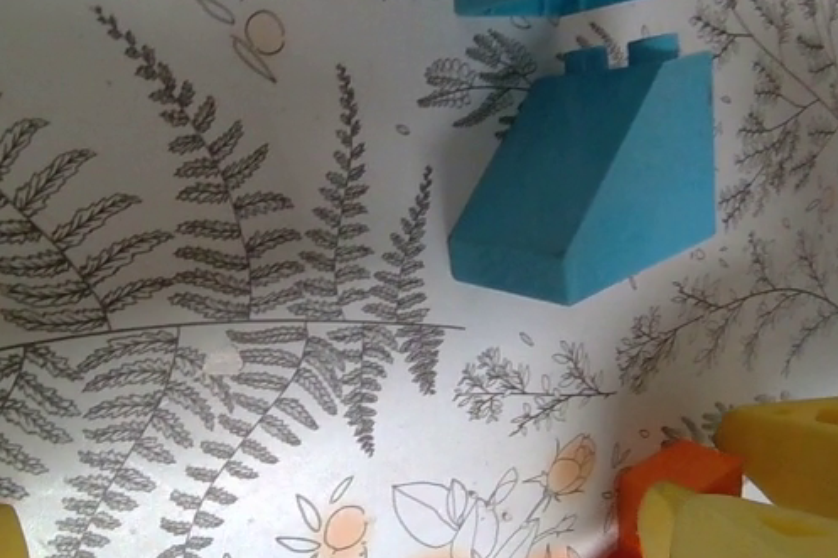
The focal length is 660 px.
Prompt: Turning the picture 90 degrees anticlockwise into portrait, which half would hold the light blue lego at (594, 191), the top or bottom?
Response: Top

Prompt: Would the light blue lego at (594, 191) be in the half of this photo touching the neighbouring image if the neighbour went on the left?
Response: No

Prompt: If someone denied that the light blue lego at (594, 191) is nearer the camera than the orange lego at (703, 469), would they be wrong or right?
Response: Wrong

